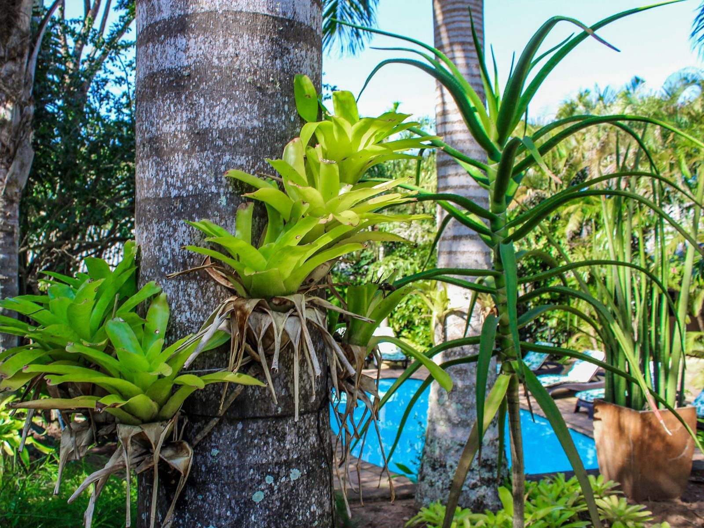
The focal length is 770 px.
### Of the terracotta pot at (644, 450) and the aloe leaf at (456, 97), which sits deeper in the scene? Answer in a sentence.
When the terracotta pot at (644, 450) and the aloe leaf at (456, 97) are compared by camera distance, the farther is the terracotta pot.

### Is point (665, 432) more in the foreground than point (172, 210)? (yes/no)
No.

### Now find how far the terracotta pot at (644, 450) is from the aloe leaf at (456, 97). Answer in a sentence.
The terracotta pot at (644, 450) lies at a distance from the aloe leaf at (456, 97) of about 226cm.

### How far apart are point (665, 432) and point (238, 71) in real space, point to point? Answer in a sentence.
The segment joining point (665, 432) and point (238, 71) has a length of 279cm.

